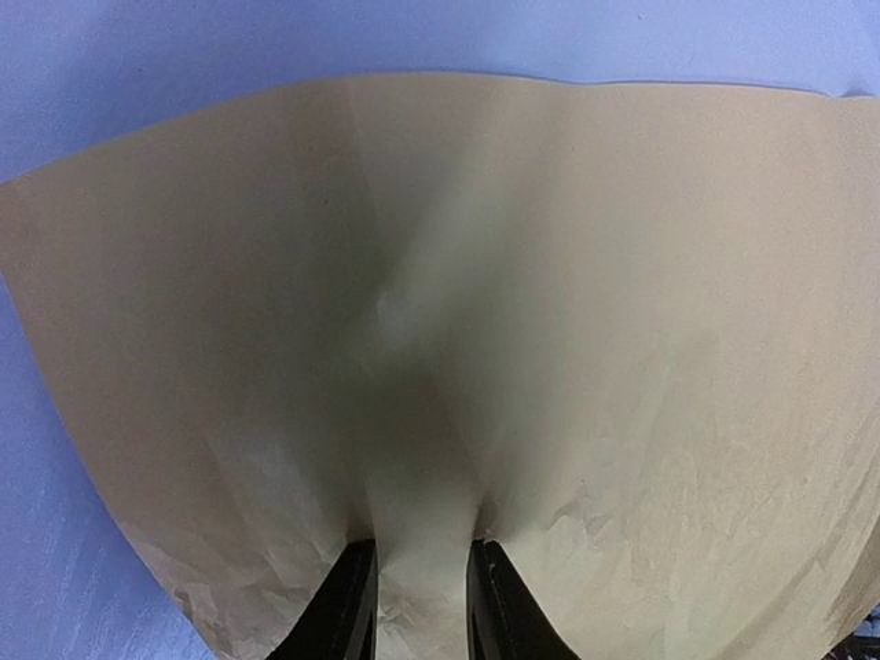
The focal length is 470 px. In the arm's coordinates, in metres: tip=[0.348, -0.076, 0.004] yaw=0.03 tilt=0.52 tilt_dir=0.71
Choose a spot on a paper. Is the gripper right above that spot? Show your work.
Paper: pixel (422, 312)
Going straight down, the gripper lands at: (421, 547)
Error right in the picture ≈ 0.001 m
Error up in the picture ≈ 0.054 m
Picture right, in the arm's axes = (cos(yaw), sin(yaw)) = (cos(0.03), sin(0.03)) = (1.000, 0.030)
Picture up, in the arm's axes = (-sin(yaw), cos(yaw)) = (-0.030, 1.000)
Move = error right × picture right + error up × picture up = 0.001 × (1.000, 0.030) + 0.054 × (-0.030, 1.000) = (-0.001, 0.054) m
Goal = tip + move = (0.348, -0.076) + (-0.001, 0.054) = (0.347, -0.022) m
Length of the move = √((-0.001)² + 0.054²) = 0.054 m
Lined up (within 0.02 m)? 0.054 ≥ 0.02, so no
